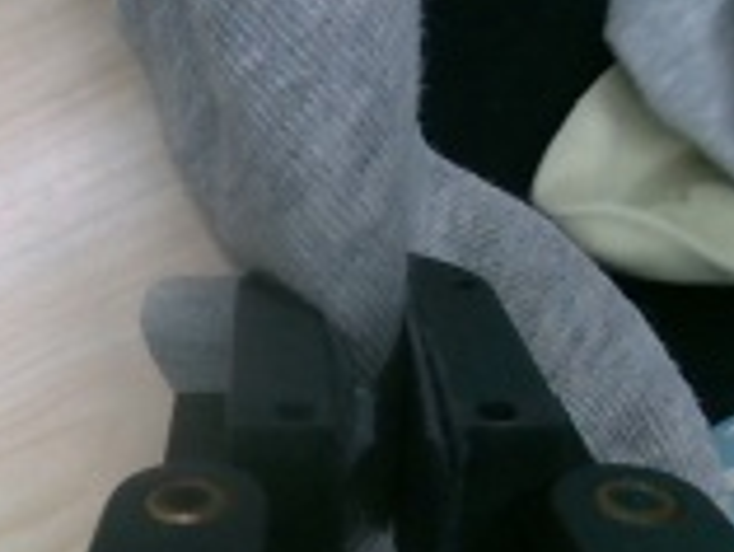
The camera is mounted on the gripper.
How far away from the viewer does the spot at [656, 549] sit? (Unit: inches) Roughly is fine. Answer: Approx. 3 inches.
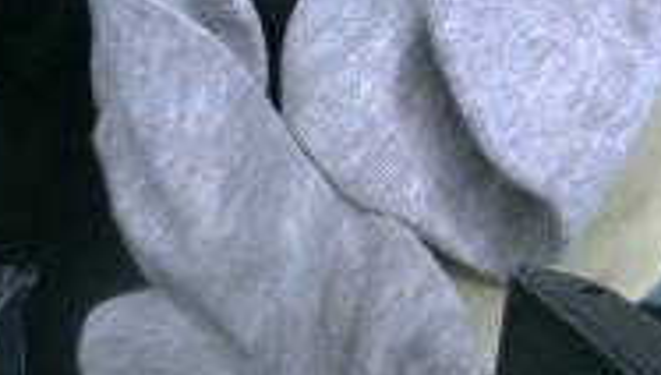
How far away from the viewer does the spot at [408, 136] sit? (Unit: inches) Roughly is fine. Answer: Approx. 6 inches.
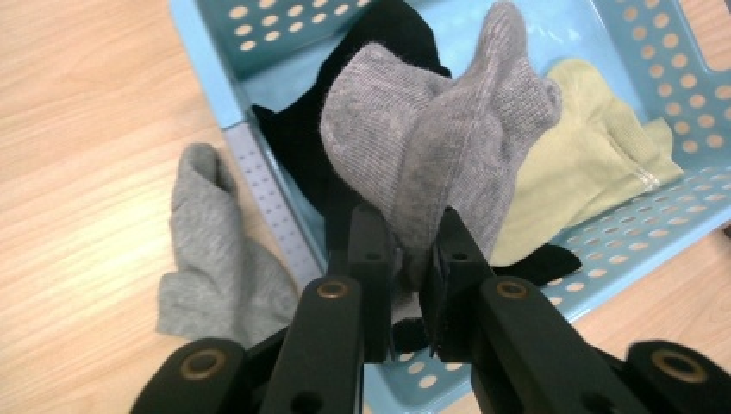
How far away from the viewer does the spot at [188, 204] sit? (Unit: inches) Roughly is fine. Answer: Approx. 7 inches.
